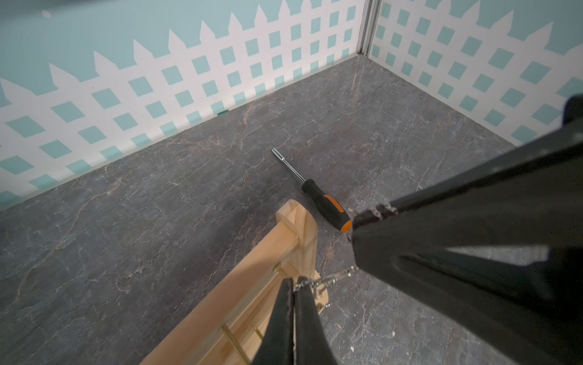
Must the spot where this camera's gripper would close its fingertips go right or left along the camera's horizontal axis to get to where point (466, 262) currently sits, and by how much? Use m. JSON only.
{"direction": "right", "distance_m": 0.057}

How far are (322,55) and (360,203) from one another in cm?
45.7

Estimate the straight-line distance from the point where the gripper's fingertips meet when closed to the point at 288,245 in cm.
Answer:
3.3

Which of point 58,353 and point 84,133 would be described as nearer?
point 58,353

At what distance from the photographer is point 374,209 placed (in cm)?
8.0

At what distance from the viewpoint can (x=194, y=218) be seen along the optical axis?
13.16 inches

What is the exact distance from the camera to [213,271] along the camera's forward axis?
0.947 ft

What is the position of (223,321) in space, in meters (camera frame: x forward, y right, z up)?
(0.112, -0.039, -0.075)

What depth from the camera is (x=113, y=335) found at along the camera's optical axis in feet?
0.822

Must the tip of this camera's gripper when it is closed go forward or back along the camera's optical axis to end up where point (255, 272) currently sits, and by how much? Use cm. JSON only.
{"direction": "forward", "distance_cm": 2.6}

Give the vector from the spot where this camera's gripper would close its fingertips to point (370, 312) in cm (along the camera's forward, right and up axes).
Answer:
(16.1, 9.6, -10.9)

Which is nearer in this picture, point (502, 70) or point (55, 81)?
point (55, 81)

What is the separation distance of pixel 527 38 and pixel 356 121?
324 mm

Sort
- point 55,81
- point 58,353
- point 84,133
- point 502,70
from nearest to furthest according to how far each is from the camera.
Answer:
point 58,353, point 55,81, point 84,133, point 502,70

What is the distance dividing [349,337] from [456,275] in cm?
23.2

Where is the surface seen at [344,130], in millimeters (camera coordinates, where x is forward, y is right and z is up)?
(438, 109, 93)

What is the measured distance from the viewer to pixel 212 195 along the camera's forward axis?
1.175 feet

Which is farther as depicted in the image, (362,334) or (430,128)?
(430,128)

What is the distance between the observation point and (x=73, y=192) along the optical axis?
36.4cm

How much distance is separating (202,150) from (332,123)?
27.8 cm

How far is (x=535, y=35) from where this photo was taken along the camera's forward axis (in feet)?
1.186

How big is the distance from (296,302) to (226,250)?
252 mm

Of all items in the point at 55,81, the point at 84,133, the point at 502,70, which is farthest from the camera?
the point at 502,70

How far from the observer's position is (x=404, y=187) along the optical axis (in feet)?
1.164

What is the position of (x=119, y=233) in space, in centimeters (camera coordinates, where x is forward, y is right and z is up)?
(32.2, -27.7, -8.4)

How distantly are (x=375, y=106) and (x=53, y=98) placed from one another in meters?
0.603

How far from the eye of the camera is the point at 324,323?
0.824 feet
